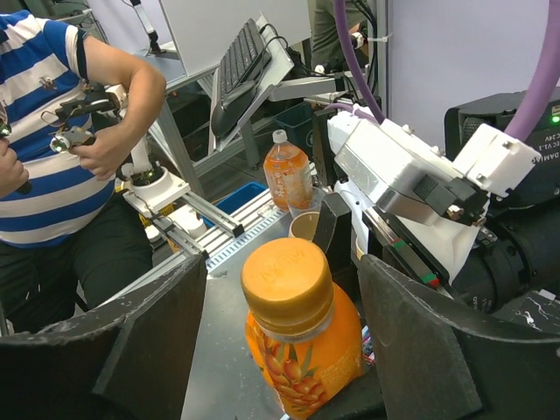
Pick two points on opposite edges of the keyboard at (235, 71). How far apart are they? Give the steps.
Actual size ~ 12.6 cm
Endpoints: (220, 93), (261, 36)
Apparent size = sqrt((261 - 220)**2 + (93 - 36)**2) = 70 px
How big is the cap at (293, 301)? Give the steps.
Actual size ~ 4.2 cm
Endpoints: (273, 241), (304, 334)
Apparent size = sqrt((304 - 273)**2 + (334 - 241)**2) = 98 px
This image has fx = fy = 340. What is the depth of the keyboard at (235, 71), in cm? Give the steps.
Depth = focal length * actual size / apparent size = 340 * 12.6 / 70 = 61.2 cm
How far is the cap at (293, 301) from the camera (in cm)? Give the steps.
Depth = focal length * actual size / apparent size = 340 * 4.2 / 98 = 14.6 cm
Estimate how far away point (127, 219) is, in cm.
99.5
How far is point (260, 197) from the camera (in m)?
0.94
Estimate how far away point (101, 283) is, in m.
0.85
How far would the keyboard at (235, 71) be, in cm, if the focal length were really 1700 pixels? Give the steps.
Depth = focal length * actual size / apparent size = 1700 * 12.6 / 70 = 306.0 cm
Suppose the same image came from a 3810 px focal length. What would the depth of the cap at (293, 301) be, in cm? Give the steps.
Depth = focal length * actual size / apparent size = 3810 * 4.2 / 98 = 163.3 cm
